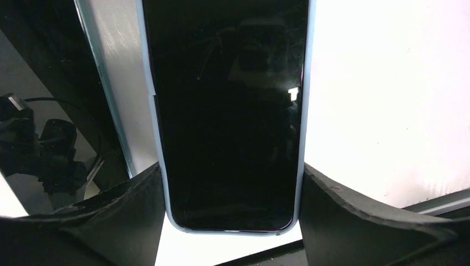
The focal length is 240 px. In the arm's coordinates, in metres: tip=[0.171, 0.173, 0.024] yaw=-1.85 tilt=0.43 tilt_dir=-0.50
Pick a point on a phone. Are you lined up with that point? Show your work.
Phone: pixel (227, 60)
Going straight down, the gripper lands at: (232, 163)
Offset right in the picture ~ -0.004 m
Offset up in the picture ~ 0.064 m
Picture right, in the arm's axes = (cos(yaw), sin(yaw)) = (cos(-1.85), sin(-1.85)) = (-0.276, -0.961)
Picture up, in the arm's axes = (-sin(yaw), cos(yaw)) = (0.961, -0.276)
Move = offset right * picture right + offset up * picture up = -0.004 * (-0.276, -0.961) + 0.064 * (0.961, -0.276) = (0.063, -0.014) m
Goal = tip + move = (0.171, 0.173) + (0.063, -0.014) = (0.234, 0.159) m
Length of the move = sqrt(0.063**2 + (-0.014)**2) = 0.065 m
Lined up (within 0.02 m)? 0.065 >= 0.02, so no
